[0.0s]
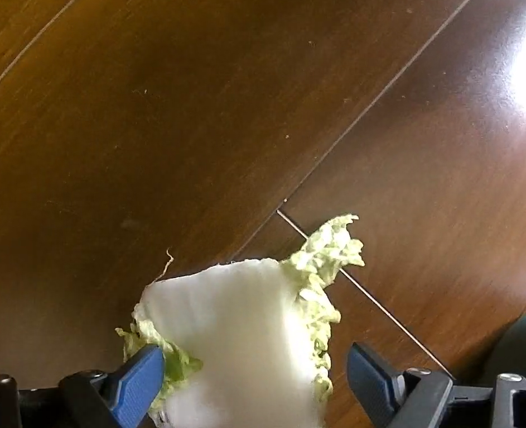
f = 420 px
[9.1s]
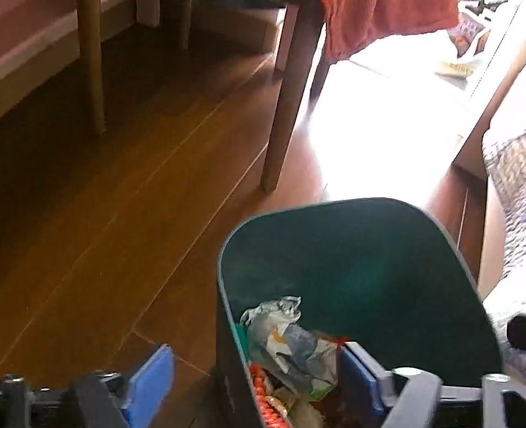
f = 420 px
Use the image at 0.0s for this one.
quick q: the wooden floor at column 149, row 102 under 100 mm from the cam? no
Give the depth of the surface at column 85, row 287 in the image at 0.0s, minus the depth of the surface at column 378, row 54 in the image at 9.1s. -1159 mm
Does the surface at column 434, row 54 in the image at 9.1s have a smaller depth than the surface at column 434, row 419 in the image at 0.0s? no
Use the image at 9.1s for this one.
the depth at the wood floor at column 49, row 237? approx. 759 mm
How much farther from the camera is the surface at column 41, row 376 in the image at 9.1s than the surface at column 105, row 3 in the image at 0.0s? 387 mm
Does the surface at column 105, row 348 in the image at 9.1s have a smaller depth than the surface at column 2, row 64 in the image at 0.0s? no
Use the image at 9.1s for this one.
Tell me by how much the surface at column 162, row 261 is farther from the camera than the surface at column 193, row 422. approx. 166 mm
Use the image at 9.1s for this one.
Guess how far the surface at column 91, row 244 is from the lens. approx. 764 mm
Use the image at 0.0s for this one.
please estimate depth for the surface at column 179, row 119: approx. 208 mm
